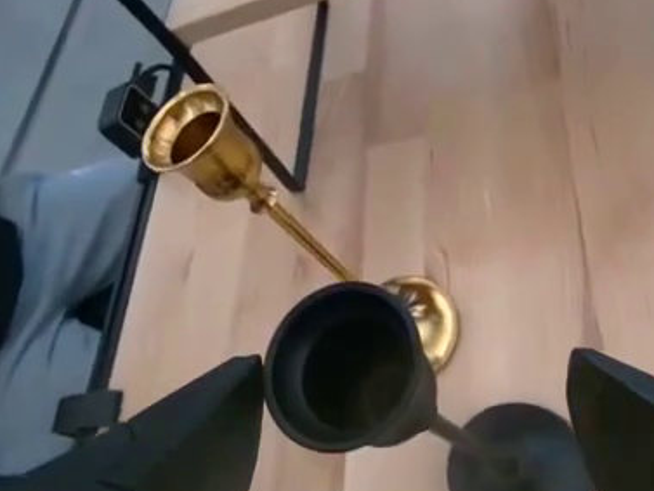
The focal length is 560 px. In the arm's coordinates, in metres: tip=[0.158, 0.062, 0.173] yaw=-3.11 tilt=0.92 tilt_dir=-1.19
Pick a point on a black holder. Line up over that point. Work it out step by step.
Black holder: pixel (347, 368)
Going straight down, the gripper lands at: (557, 488)
Offset right in the image: about -0.021 m
Offset up in the image: about 0.007 m
Image right, in the arm's axes = (cos(yaw), sin(yaw)) = (cos(-3.11), sin(-3.11)) = (-1.000, -0.032)
Image up, in the arm's axes = (-sin(yaw), cos(yaw)) = (0.032, -1.000)
Move = offset right * image right + offset up * image up = -0.021 * (-1.000, -0.032) + 0.007 * (0.032, -1.000) = (0.021, -0.006) m
Goal = tip + move = (0.158, 0.062) + (0.021, -0.006) = (0.179, 0.056) m
Length of the move = sqrt(0.021^2 + (-0.006)^2) = 0.022 m
Lined up to begin with (within 0.02 m)? 0.022 >= 0.02, so no
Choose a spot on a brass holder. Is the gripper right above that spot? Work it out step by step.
Brass holder: pixel (203, 139)
Going straight down, the gripper lands at: (557, 488)
Offset right in the image: about -0.071 m
Offset up in the image: about 0.088 m
Image right, in the arm's axes = (cos(yaw), sin(yaw)) = (cos(-3.11), sin(-3.11)) = (-1.000, -0.032)
Image up, in the arm's axes = (-sin(yaw), cos(yaw)) = (0.032, -1.000)
Move = offset right * image right + offset up * image up = -0.071 * (-1.000, -0.032) + 0.088 * (0.032, -1.000) = (0.074, -0.086) m
Goal = tip + move = (0.158, 0.062) + (0.074, -0.086) = (0.232, -0.024) m
Length of the move = sqrt(0.074^2 + (-0.086)^2) = 0.113 m
Lined up (within 0.02 m)? 0.113 >= 0.02, so no
